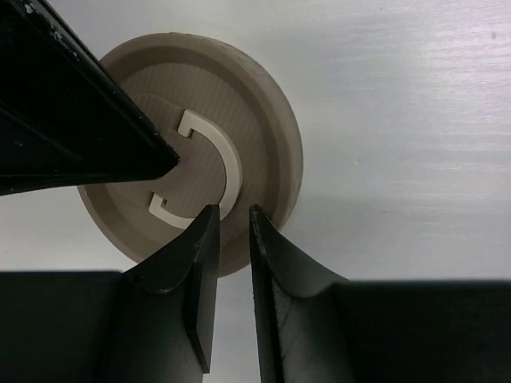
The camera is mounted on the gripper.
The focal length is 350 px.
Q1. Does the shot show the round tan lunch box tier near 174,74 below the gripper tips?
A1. no

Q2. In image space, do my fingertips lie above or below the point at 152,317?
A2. above

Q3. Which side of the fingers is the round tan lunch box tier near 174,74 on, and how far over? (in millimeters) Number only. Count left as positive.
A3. 26

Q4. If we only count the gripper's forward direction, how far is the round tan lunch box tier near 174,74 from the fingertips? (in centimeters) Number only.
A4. 4.5

